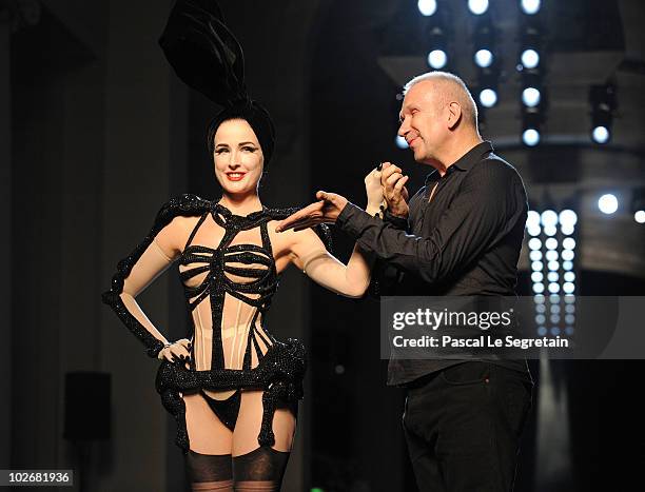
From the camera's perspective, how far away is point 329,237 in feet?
21.1

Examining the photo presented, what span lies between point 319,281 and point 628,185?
24.2 feet

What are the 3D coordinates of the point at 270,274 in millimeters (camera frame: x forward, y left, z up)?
(6211, 150, -82)

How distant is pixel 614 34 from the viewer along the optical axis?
13500 mm

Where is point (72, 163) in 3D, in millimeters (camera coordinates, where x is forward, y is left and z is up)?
(11898, 1381, 454)

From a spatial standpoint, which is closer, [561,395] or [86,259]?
[86,259]

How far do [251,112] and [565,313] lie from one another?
634 centimetres

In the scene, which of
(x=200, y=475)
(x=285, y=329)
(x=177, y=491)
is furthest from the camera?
(x=285, y=329)

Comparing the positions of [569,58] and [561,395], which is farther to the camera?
[561,395]

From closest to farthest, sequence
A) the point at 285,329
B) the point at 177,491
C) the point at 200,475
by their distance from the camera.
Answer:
the point at 200,475 → the point at 177,491 → the point at 285,329

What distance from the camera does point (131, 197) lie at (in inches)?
449

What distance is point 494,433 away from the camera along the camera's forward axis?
17.5ft

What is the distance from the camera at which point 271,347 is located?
6164 mm

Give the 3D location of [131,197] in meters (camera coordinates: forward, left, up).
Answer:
(11.41, 1.01, 0.26)

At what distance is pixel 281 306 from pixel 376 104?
370cm

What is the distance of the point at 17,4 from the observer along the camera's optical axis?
32.0 ft

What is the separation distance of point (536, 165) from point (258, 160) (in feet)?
25.3

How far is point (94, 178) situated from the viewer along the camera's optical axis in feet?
38.5

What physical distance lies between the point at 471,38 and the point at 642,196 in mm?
1439

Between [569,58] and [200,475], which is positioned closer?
[200,475]

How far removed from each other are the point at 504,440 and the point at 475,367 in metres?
0.20

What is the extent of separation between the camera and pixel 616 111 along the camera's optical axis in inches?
520

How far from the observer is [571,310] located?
12.7m
